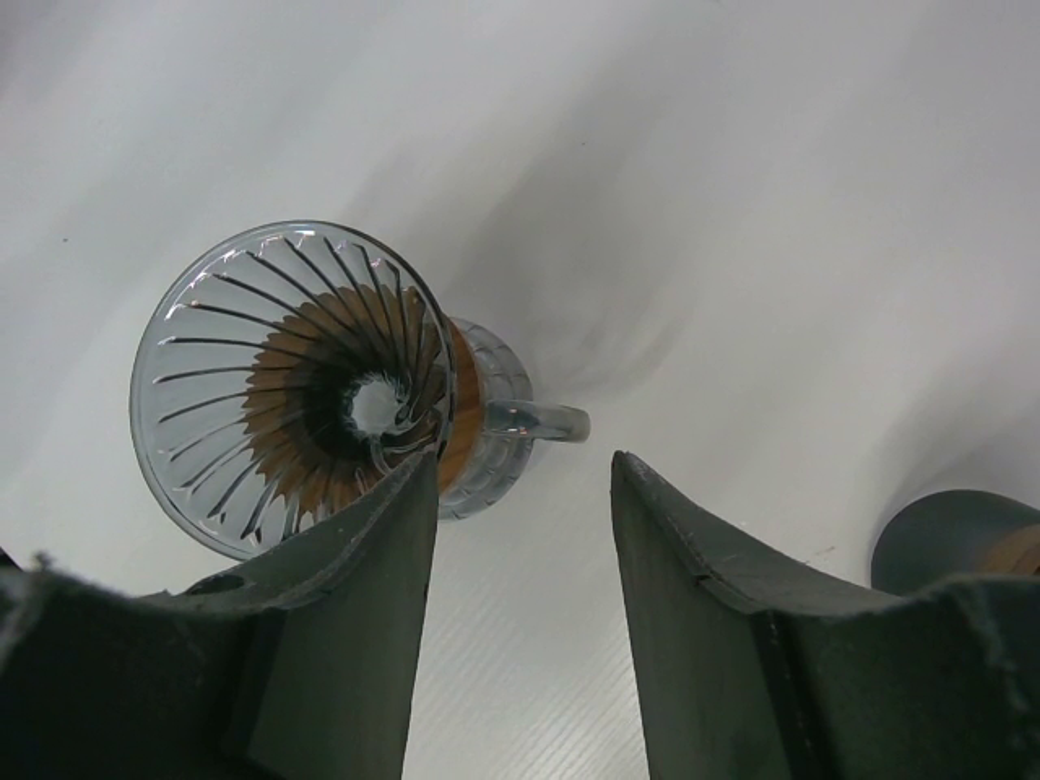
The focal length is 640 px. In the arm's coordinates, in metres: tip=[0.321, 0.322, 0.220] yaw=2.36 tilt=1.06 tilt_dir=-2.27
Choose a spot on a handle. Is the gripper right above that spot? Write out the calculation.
Handle: pixel (507, 418)
Spot straight below the gripper: (577, 487)
Offset right in the picture ≈ -0.022 m
Offset up in the picture ≈ 0.026 m
Picture right, in the arm's axes = (cos(yaw), sin(yaw)) = (cos(2.36), sin(2.36)) = (-0.710, 0.704)
Picture up, in the arm's axes = (-sin(yaw), cos(yaw)) = (-0.704, -0.710)
Move = offset right × picture right + offset up × picture up = -0.022 × (-0.710, 0.704) + 0.026 × (-0.704, -0.710) = (-0.003, -0.034) m
New position = tip + move = (0.321, 0.322) + (-0.003, -0.034) = (0.318, 0.288) m
Distance to move = √((-0.003)² + (-0.034)²) = 0.034 m
Lined up (within 0.02 m)? 0.034 ≥ 0.02, so no
